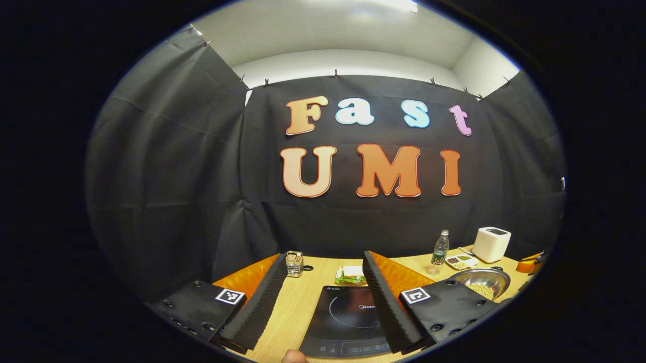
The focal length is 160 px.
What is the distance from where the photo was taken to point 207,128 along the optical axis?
65.4 cm

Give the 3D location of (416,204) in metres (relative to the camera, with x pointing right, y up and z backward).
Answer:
(0.525, -0.130, -0.789)

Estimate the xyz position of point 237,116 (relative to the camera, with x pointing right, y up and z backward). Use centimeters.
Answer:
(-57.9, 52.3, -89.6)

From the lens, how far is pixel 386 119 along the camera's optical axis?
84.6 centimetres

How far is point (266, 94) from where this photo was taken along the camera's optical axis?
101.1 cm

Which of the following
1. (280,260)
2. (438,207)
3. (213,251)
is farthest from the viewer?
(438,207)

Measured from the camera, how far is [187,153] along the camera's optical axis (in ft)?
1.773

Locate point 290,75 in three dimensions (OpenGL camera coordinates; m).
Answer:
(-0.263, 1.005, -1.013)

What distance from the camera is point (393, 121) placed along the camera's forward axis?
83.8 centimetres

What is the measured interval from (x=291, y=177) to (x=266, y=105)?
0.669m

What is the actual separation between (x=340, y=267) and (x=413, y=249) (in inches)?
18.32

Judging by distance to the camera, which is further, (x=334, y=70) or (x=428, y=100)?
(x=334, y=70)

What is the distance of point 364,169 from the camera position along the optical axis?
843 millimetres

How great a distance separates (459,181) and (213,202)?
1.429m

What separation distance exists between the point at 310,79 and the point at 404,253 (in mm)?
1472

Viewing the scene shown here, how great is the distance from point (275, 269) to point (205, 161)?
80.8cm

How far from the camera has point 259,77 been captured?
104.4 cm

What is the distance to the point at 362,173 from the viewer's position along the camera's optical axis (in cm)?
84.7

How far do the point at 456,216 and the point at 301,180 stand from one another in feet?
3.326

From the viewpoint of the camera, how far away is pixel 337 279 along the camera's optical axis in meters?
0.514

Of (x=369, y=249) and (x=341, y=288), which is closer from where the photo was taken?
(x=341, y=288)

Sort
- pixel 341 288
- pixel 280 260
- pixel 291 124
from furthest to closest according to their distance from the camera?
pixel 291 124 → pixel 341 288 → pixel 280 260
